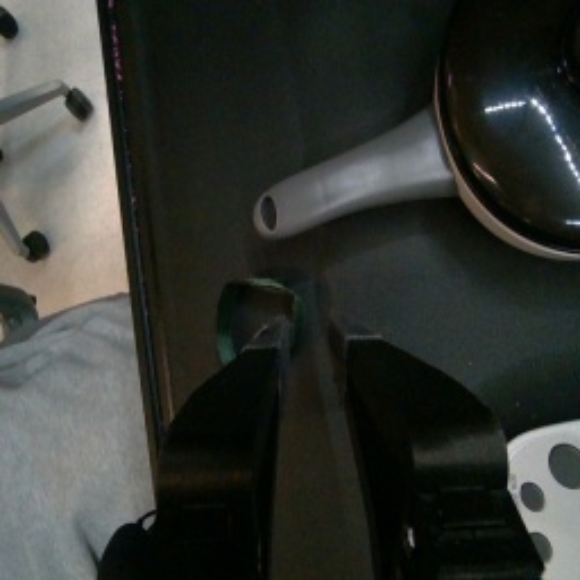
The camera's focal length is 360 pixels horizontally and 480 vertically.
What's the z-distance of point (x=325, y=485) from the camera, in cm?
18.4 cm.
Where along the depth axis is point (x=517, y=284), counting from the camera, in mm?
Maybe 174 mm.
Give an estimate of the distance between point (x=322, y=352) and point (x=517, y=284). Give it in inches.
About 3.9 in, straight-line.
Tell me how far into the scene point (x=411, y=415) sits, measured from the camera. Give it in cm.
Depth: 7.7 cm.
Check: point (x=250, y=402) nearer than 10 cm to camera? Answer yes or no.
Yes
